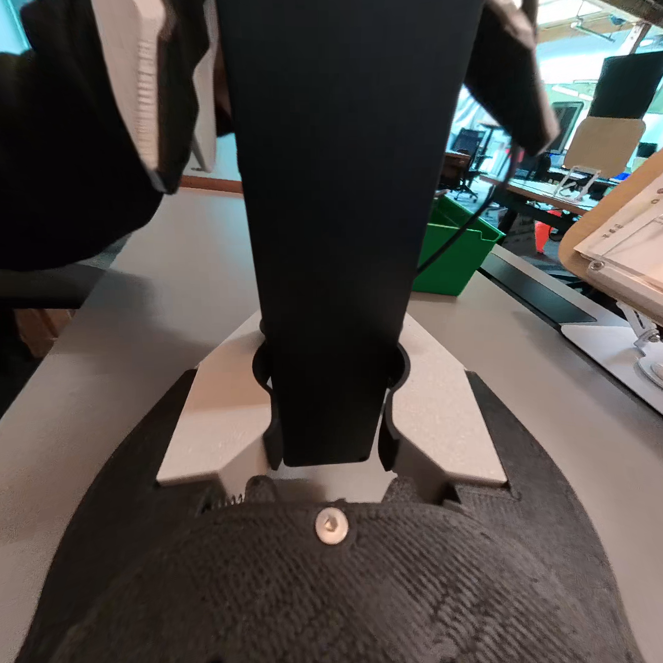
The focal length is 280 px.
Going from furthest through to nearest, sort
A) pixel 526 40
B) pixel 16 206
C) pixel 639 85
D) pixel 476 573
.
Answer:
1. pixel 639 85
2. pixel 16 206
3. pixel 526 40
4. pixel 476 573

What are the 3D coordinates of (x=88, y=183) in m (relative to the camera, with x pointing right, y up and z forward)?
(-0.168, 0.103, 0.193)

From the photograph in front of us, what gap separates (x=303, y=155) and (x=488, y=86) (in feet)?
0.19

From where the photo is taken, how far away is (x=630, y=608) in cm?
15.8

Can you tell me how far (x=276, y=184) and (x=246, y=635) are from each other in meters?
0.08

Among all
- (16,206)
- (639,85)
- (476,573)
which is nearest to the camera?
(476,573)

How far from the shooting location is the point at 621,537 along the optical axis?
0.19 meters

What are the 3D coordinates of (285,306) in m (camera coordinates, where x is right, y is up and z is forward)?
(-0.014, 0.008, 0.086)

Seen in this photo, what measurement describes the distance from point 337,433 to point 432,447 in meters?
0.06

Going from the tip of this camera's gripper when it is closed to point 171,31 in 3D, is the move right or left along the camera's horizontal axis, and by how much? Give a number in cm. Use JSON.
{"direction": "left", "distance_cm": 3.0}

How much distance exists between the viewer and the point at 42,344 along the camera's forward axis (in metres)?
0.76

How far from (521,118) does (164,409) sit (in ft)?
0.41

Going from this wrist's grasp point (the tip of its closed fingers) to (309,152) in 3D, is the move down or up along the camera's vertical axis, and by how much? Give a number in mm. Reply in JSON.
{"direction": "up", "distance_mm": 25}

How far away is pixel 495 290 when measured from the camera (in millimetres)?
471

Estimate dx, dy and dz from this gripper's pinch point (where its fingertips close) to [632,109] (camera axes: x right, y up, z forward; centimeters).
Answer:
(137.8, 100.1, 112.1)

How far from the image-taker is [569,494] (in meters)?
0.06

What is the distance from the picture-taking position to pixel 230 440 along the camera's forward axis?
68mm

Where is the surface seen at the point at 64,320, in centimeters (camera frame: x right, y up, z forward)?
(-76.1, 3.1, 79.2)

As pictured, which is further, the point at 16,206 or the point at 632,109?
the point at 632,109

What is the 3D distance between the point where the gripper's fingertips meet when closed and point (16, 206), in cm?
23.8

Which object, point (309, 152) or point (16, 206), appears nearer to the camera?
point (309, 152)

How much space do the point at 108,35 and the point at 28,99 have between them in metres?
0.17

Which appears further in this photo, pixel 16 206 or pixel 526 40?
pixel 16 206

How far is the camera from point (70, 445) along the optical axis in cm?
17.7

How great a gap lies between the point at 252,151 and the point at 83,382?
243 mm

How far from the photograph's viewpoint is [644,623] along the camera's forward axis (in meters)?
0.15

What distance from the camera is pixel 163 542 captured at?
0.05 m
